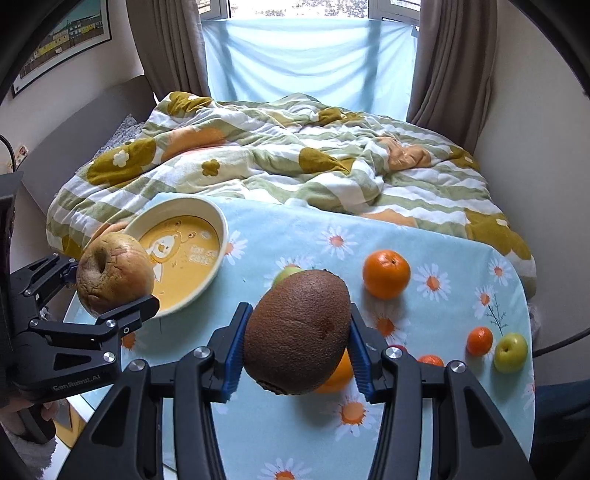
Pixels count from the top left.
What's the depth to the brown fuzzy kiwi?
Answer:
~8.9 centimetres
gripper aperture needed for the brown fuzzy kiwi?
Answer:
~4.7 centimetres
